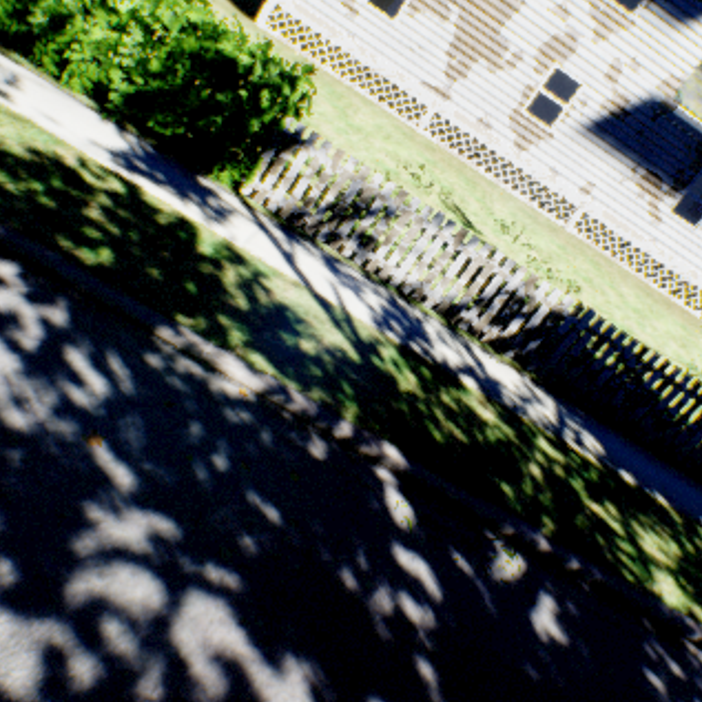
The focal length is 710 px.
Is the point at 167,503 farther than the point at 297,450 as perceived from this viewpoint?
No

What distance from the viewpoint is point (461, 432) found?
7669 mm

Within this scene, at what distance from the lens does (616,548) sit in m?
7.55

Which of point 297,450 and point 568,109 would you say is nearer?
point 297,450

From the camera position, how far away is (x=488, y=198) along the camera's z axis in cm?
1722

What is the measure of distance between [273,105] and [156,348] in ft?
12.3

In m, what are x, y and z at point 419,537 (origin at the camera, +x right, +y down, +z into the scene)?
(0.63, 1.52, 6.27)

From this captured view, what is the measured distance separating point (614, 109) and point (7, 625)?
17645 mm

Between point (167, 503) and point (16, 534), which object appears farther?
point (167, 503)

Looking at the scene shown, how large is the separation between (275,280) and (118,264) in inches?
72.0

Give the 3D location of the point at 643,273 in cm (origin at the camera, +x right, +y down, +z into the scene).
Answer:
(850, -225, 1946)

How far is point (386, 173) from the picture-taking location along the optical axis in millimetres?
13954

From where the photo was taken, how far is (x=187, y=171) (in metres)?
8.98

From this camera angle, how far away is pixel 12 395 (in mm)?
5209

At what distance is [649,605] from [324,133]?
10185 mm

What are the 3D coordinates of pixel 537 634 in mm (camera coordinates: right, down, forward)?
(1580, 2289, 6111)

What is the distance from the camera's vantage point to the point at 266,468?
594 centimetres

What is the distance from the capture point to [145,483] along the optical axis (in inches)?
206

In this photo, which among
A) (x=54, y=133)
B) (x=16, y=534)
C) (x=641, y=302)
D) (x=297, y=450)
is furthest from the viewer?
(x=641, y=302)

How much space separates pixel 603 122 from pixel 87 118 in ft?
45.0

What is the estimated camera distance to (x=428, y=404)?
7.76 m

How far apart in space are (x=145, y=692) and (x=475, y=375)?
5576 mm

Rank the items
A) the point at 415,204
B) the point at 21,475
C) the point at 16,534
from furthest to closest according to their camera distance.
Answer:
1. the point at 415,204
2. the point at 21,475
3. the point at 16,534
